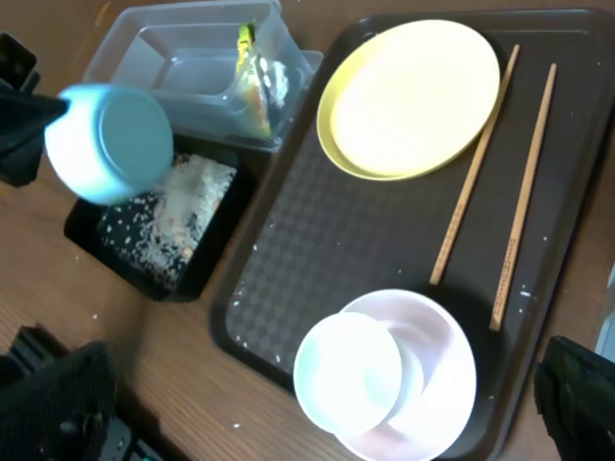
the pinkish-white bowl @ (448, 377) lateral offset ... Right 89 mm
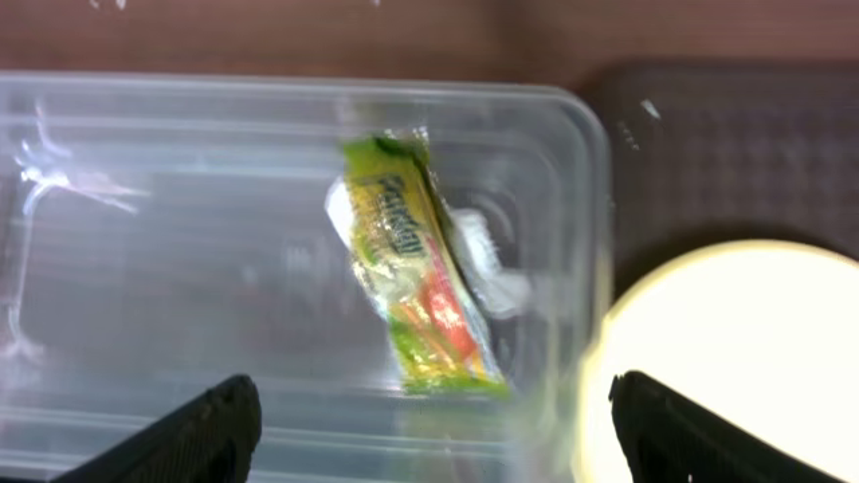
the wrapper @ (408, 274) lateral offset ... Left 10 mm
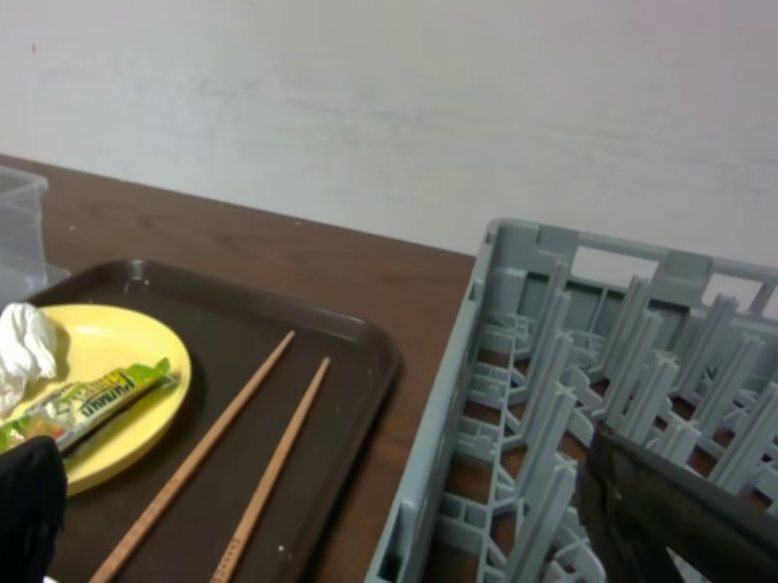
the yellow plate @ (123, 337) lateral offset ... Left 148 mm
